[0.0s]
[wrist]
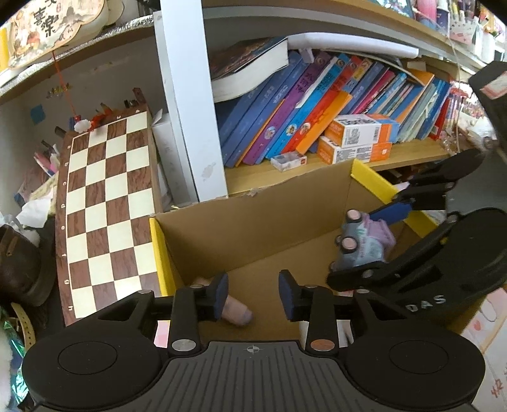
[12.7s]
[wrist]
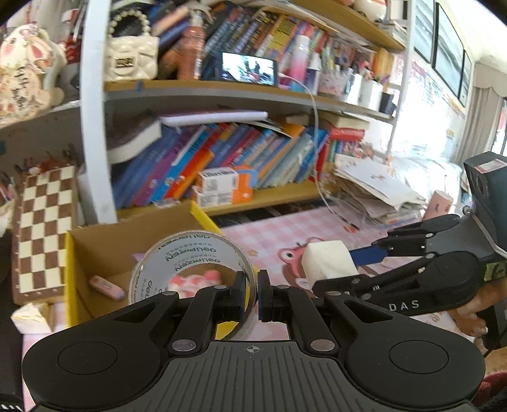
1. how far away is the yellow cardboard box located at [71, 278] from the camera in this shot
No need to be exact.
approx. 24cm
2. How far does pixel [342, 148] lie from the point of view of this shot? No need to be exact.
approx. 83cm
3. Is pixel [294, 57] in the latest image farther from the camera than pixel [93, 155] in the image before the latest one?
yes
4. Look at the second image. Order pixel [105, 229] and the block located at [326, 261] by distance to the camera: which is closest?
the block located at [326, 261]
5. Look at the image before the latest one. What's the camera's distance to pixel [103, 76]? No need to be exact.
approx. 37cm
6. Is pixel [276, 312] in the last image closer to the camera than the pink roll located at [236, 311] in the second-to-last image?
yes
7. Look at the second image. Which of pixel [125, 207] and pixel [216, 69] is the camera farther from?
pixel [125, 207]
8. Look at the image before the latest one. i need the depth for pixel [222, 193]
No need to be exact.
approx. 31cm
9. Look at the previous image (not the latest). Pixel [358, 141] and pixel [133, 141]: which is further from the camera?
pixel [358, 141]
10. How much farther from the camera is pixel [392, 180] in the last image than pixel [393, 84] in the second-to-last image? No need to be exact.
36cm
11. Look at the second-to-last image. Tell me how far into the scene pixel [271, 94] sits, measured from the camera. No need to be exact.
approx. 33cm
